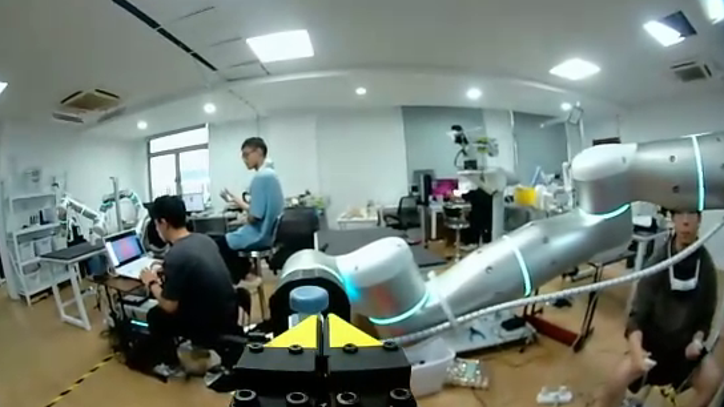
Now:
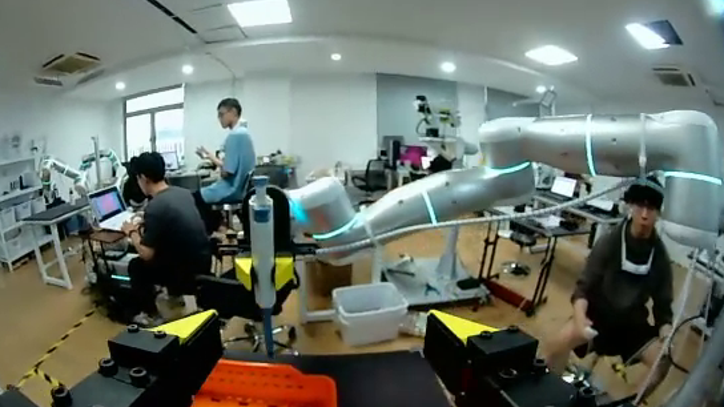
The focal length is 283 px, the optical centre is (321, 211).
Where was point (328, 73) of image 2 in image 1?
[353, 109]
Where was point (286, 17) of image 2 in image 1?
[308, 51]
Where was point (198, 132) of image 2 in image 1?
[223, 172]
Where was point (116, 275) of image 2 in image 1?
[136, 321]
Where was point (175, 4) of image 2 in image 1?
[191, 39]
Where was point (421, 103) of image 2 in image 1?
[457, 133]
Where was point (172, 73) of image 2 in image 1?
[194, 112]
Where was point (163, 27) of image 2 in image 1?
[181, 64]
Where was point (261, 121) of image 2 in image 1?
[287, 160]
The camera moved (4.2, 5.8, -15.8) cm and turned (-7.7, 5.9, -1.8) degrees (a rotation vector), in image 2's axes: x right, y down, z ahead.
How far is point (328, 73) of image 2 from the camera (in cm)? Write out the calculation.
Same point in image 1: (353, 109)
Lens distortion: too large to triangulate
Depth ≈ 474.5 cm
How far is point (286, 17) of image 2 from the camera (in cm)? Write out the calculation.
Same point in image 1: (308, 51)
Lens distortion: too large to triangulate
Depth ≈ 250.8 cm
